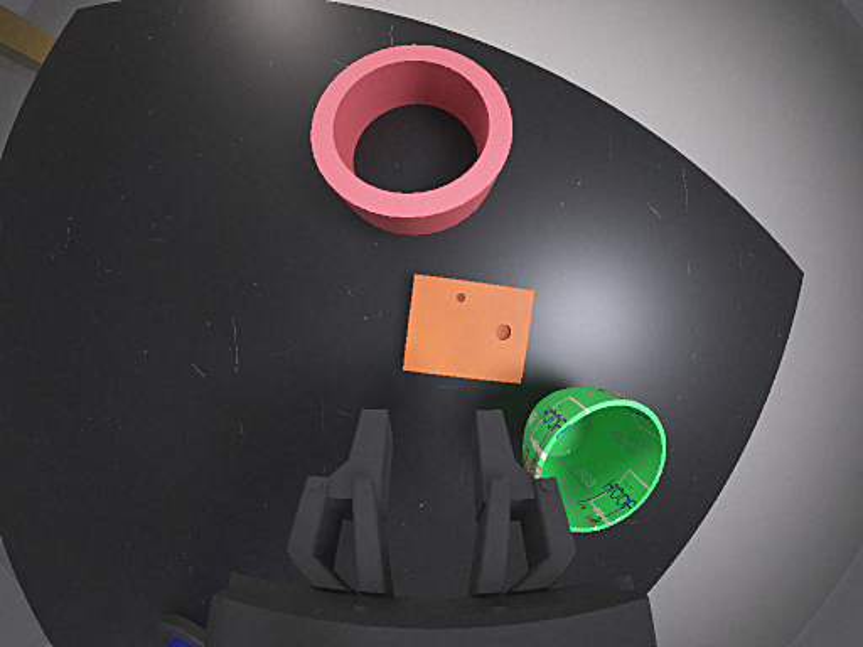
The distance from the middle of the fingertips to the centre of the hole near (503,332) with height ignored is 5 cm.
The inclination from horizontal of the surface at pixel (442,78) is 90°.
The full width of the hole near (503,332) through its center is 1 cm.
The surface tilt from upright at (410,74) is 0°.
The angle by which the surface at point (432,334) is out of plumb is 90°.
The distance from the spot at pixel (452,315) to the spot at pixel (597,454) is 13 cm.
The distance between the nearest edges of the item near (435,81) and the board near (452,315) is 2 cm.
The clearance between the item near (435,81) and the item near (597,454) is 10 cm.
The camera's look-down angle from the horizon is 85°.
